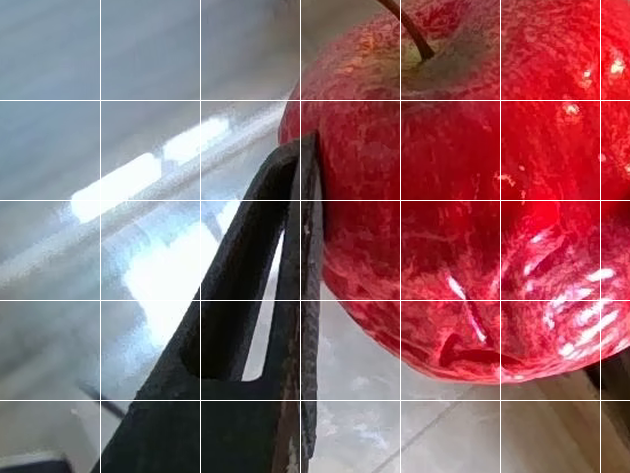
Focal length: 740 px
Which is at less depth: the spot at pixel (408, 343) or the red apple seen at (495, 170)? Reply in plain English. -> The red apple seen at (495, 170), by the look of it.
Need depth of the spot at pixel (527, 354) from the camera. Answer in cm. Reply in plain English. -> I'd estimate 11.8 cm.
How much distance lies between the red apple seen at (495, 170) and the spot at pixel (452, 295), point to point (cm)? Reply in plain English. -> About 2.1 cm apart.
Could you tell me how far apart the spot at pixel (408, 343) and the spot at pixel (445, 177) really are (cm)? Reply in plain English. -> It's about 3.2 cm.
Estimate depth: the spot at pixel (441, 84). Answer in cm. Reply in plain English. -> I'd estimate 11.4 cm.
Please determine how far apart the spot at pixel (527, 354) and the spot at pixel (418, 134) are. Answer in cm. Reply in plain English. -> That's roughly 4.0 cm.
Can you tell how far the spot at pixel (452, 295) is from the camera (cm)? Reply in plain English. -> 11.4 cm from the camera.
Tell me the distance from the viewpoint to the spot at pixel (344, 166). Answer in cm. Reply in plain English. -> 11.9 cm or so.
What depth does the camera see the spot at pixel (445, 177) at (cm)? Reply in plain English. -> Somewhere near 10.8 cm.
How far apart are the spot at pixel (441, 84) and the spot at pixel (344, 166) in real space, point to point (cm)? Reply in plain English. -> Estimated: 2.0 cm.
